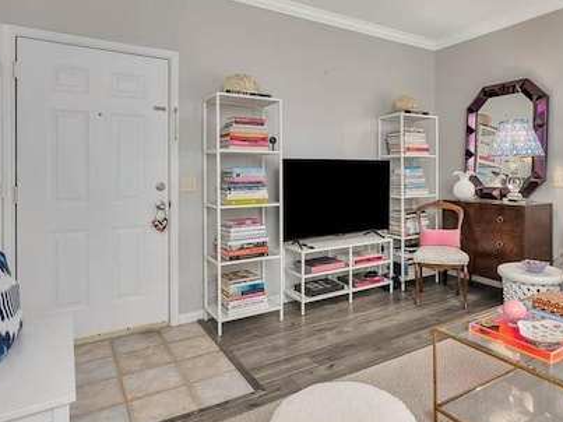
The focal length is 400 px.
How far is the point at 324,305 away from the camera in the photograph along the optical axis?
3.54 metres

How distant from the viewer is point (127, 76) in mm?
3036

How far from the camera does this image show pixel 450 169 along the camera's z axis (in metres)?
4.20

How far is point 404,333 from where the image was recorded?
2.84 metres

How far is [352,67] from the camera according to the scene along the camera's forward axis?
386cm

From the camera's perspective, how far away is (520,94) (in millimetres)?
3468

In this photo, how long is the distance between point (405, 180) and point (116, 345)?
9.22 feet

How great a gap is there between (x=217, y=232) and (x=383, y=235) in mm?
1646

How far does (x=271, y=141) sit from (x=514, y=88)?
2.35 m

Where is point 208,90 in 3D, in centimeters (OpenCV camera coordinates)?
(-55, -96, 325)

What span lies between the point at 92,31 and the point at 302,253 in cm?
219

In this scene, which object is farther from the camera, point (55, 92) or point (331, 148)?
point (331, 148)

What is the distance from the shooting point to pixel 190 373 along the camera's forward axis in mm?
2479

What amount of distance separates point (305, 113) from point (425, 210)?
168cm

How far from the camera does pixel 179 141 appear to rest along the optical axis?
3.17 meters

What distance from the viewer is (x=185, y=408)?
2127 mm

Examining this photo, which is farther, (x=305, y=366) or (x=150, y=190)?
(x=150, y=190)

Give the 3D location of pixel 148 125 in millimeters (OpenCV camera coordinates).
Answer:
(-957, -642, 3109)

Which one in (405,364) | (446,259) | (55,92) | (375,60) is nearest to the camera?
(405,364)

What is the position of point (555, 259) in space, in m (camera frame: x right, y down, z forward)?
(2.46, 0.43, 3.32)

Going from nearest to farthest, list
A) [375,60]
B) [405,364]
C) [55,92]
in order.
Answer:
1. [405,364]
2. [55,92]
3. [375,60]

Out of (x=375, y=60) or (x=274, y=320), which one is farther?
(x=375, y=60)

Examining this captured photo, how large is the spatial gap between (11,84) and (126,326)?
1778mm
